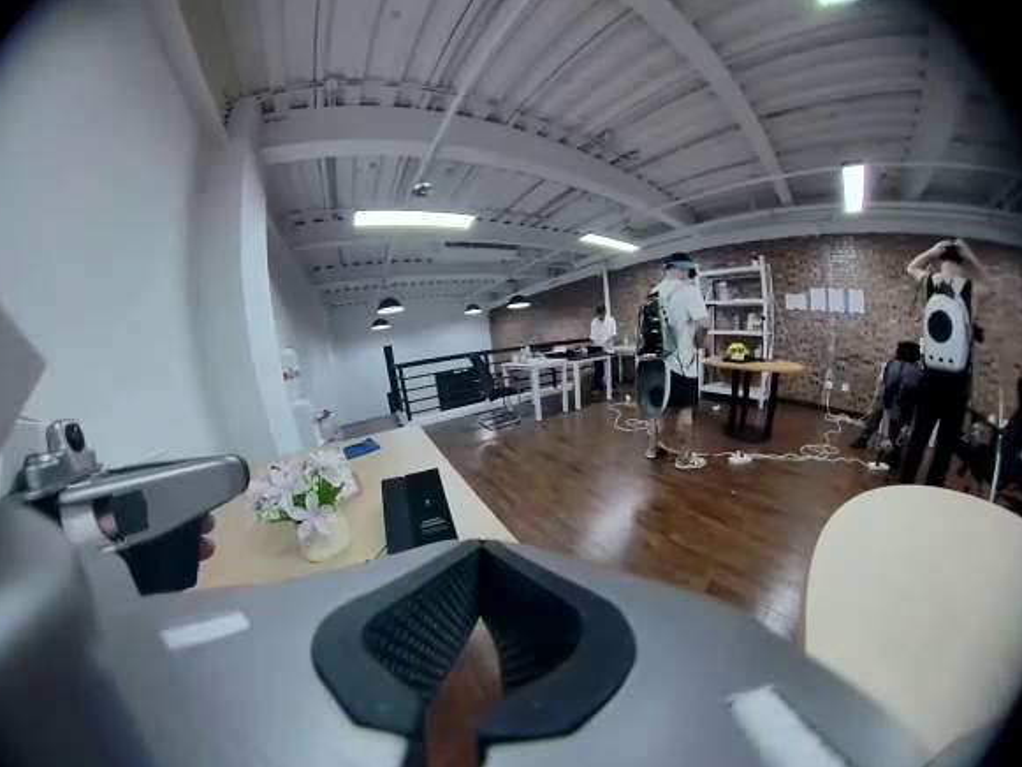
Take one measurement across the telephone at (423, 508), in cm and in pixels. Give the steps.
Actual span ~ 11.7 cm
Edges: (384, 518), (448, 502)
Span in pixels = sqrt((448 - 384)**2 + (518 - 502)**2) = 66 px
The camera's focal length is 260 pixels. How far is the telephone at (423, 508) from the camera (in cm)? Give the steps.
Depth = focal length * actual span / span in pixels = 260 * 11.7 / 66 = 46.1 cm
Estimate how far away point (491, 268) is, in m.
5.099
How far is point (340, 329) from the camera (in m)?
5.125
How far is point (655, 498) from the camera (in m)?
1.533
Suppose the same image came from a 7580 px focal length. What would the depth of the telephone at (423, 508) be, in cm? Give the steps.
Depth = focal length * actual span / span in pixels = 7580 * 11.7 / 66 = 1343.7 cm
